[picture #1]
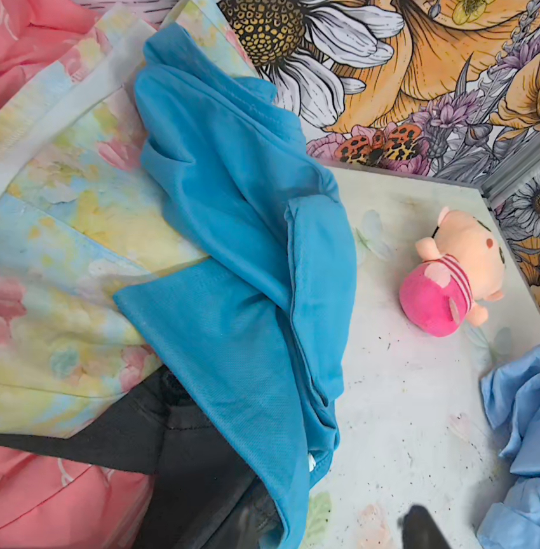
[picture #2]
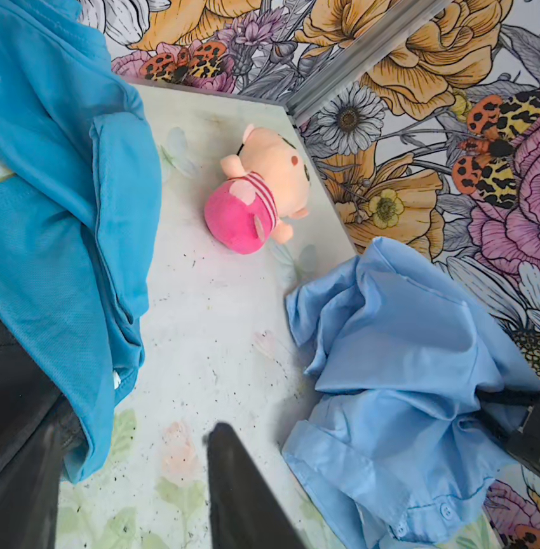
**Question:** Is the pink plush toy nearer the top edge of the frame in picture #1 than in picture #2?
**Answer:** no

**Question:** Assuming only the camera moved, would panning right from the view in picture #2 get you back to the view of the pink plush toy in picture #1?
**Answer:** no

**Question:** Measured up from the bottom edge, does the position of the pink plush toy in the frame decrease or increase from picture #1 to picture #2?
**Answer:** increase

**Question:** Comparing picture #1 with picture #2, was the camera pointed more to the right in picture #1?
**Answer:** no

